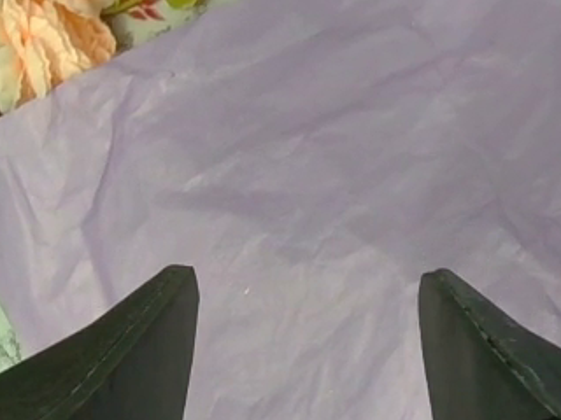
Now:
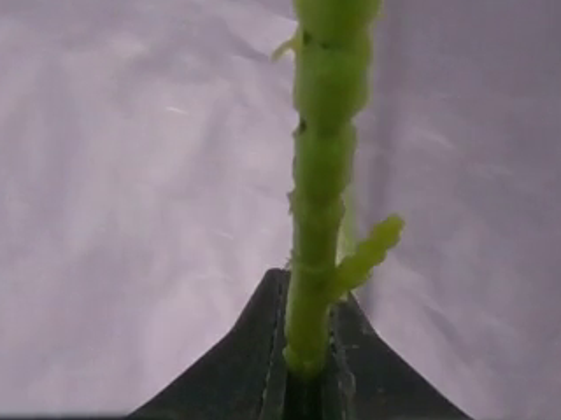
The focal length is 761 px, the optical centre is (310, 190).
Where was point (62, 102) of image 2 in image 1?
[385, 318]
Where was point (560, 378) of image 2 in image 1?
out of view
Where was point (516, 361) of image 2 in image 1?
out of view
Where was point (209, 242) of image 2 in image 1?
out of view
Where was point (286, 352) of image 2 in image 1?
on the gripper
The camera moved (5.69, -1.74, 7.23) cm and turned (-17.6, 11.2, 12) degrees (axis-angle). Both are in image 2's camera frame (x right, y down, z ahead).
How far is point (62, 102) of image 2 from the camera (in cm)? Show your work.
Same point in image 1: (385, 318)
Lens distortion: small
Without the rotation = (385, 318) rotated by (17.6, -11.2, -12) degrees = (236, 81)
Disparity in x = 236 - 62 = 174 px
Pixels from centre = 236 - 310 = -74 px
Depth = (focal length * move right - pixels from centre * move ahead) / disparity = (761 * 5.69 - (-74) * 7.23) / 174 = (4330.09 - (-535.02)) / 174 = 4865.11 / 174 = 28.0 cm
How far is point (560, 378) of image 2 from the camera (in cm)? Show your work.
Same point in image 1: out of view, so can't triangulate
Estimated depth ≈ 26.8 cm
